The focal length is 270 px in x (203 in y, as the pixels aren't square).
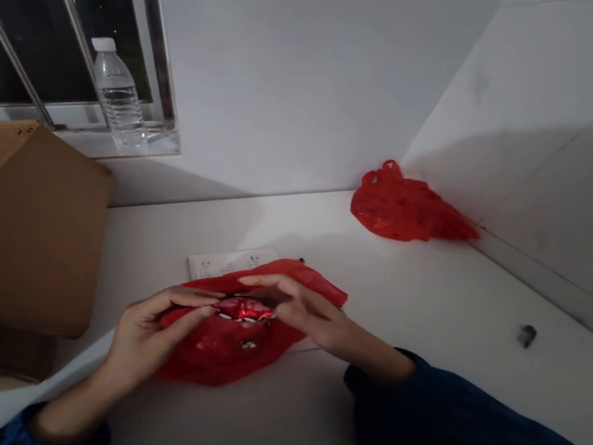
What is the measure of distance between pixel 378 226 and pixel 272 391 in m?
0.418

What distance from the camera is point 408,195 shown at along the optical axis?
653 mm

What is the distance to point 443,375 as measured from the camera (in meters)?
0.309

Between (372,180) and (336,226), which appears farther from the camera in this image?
(372,180)

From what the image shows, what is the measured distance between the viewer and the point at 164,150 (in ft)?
1.621

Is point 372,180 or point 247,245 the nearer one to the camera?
point 247,245

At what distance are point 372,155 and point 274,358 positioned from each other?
0.587 metres

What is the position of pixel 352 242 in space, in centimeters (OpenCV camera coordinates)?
(9.8, 5.0, 57.7)

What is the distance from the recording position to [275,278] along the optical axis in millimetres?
309

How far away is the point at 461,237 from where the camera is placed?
64.0 cm

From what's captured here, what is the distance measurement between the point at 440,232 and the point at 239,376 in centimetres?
50.3

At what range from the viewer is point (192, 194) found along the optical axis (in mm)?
591

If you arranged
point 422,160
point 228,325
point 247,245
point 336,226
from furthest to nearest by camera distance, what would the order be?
point 422,160
point 336,226
point 247,245
point 228,325

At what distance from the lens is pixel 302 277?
1.352ft

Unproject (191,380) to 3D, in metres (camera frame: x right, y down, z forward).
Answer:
(-0.116, 0.230, 0.296)

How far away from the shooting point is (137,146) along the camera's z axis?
0.492 meters

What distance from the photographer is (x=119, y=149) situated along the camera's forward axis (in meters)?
0.493

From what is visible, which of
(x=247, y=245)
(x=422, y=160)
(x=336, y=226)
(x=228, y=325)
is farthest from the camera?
(x=422, y=160)

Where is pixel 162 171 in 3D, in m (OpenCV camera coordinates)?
(-0.274, -0.140, 0.511)

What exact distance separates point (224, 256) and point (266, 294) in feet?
0.613

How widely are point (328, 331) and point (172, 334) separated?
5.53 inches

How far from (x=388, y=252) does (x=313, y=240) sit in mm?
134
